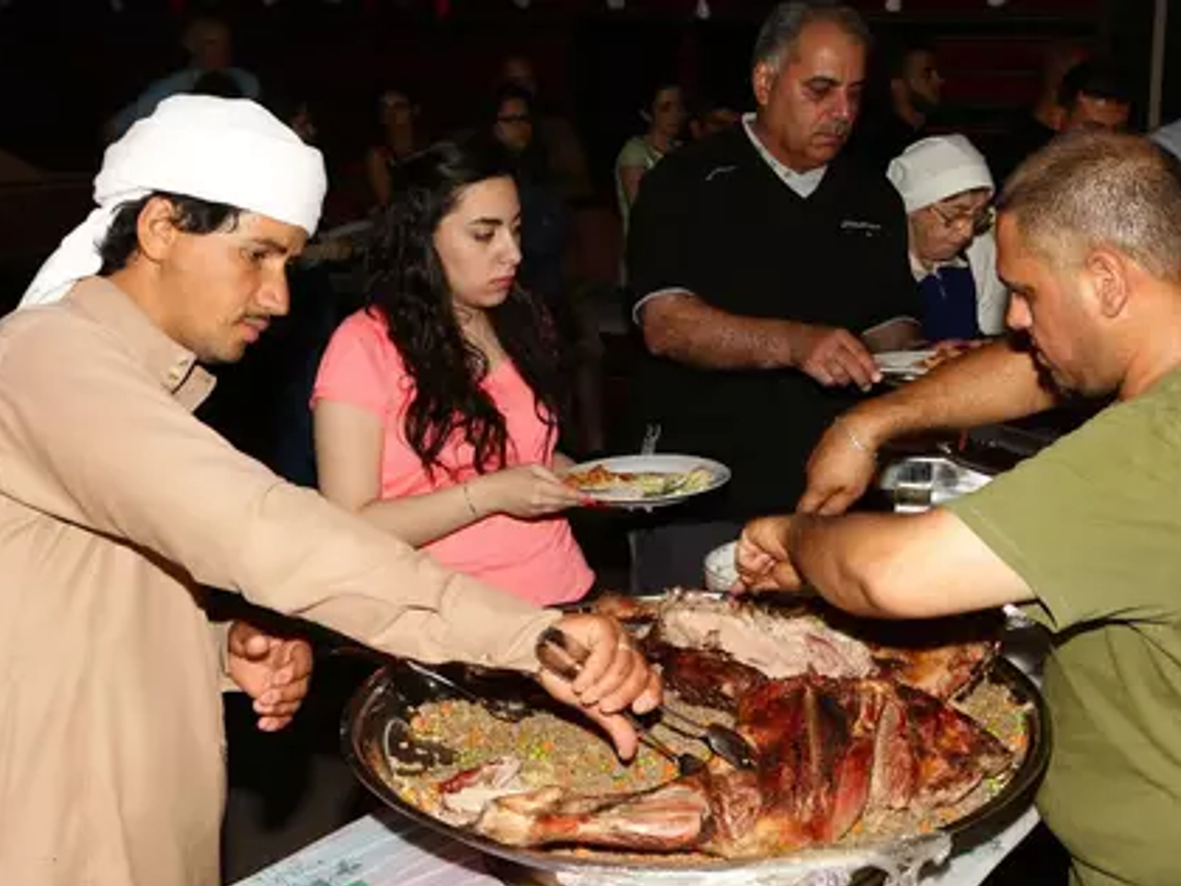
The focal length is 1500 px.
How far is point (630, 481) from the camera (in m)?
2.964
